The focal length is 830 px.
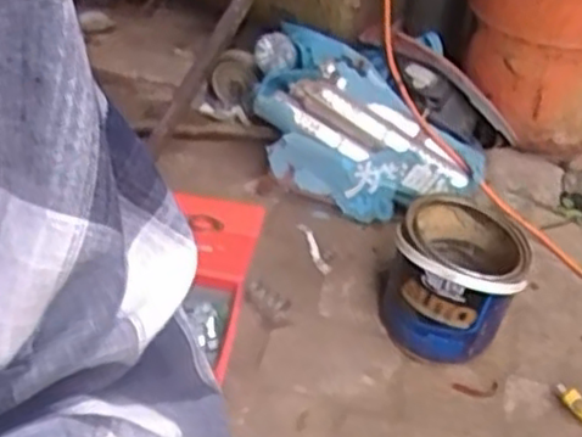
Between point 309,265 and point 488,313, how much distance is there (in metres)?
0.291

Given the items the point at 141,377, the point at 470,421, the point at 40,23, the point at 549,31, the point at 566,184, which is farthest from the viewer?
the point at 566,184

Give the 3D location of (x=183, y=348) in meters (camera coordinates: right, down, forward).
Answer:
(-0.058, 0.070, 0.452)

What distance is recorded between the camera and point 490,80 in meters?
1.319

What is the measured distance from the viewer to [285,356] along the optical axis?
1.039 m

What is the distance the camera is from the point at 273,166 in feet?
4.073

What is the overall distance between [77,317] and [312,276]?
0.854 m

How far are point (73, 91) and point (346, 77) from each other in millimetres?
1008

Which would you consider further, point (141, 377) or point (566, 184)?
point (566, 184)

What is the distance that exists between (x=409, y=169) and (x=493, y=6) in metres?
0.294

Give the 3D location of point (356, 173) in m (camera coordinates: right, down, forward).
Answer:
(0.097, -0.067, 1.225)

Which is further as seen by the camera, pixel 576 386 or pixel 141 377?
pixel 576 386

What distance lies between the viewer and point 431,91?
1.277 metres

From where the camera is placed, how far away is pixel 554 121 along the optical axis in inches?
51.50

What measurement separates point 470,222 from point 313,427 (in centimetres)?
34.5

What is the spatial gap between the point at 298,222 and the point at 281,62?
0.267 meters

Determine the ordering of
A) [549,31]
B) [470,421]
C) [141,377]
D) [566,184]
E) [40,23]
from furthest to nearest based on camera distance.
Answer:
[566,184] > [549,31] > [470,421] > [141,377] > [40,23]

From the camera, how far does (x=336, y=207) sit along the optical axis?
4.066 feet

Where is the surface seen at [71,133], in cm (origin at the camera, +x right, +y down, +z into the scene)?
(-7.4, -2.9, 28.5)

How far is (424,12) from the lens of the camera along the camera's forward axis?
1.590 meters

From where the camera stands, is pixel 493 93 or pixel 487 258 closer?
pixel 487 258

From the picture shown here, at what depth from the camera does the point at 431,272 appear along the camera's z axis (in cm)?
94.7

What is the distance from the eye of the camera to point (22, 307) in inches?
11.32
